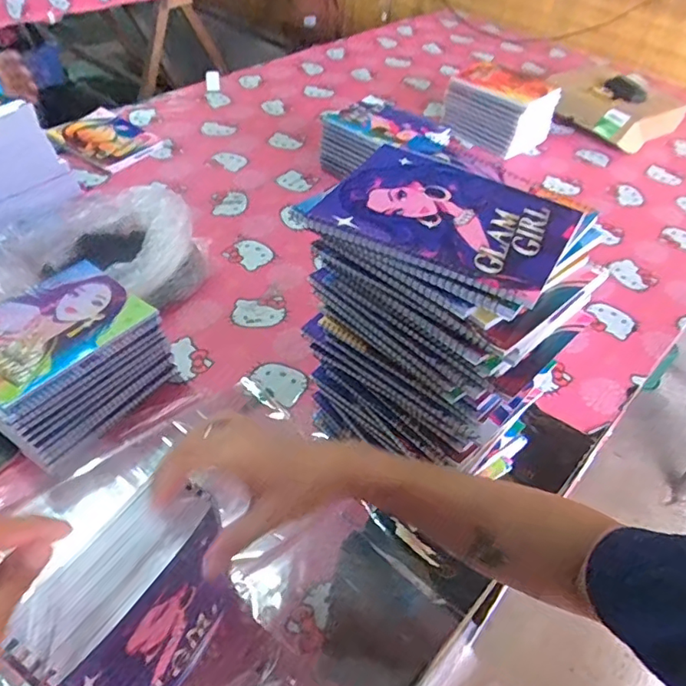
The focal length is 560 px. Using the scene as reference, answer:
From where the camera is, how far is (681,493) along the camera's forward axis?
1822mm

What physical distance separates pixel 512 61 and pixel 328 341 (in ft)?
5.451

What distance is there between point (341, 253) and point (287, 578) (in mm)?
347

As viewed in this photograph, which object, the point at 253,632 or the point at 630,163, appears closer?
the point at 253,632

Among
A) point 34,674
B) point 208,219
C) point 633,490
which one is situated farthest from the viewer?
point 633,490

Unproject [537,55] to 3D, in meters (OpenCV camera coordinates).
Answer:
(0.618, -0.912, 1.767)

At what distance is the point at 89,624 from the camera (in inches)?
14.50

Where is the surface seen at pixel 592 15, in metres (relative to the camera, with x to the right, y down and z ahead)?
(0.982, -1.287, 2.189)

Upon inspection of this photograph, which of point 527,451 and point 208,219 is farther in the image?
point 208,219

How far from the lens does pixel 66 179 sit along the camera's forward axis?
0.917 m

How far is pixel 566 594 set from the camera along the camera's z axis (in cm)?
42.2

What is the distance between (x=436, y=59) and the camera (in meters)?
1.656

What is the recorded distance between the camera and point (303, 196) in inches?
43.52

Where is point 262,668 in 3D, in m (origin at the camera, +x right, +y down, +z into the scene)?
(-0.078, 0.314, 0.536)

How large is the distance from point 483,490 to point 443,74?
1499 mm

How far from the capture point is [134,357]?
2.261 feet

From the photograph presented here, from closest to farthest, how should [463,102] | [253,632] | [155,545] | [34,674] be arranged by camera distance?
[34,674], [155,545], [253,632], [463,102]

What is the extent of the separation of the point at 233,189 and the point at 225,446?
79.6 cm

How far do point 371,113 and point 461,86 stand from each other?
30.1 cm

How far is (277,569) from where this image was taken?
59.0cm

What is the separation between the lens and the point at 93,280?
0.713 m

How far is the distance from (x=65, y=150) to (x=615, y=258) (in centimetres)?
111.8
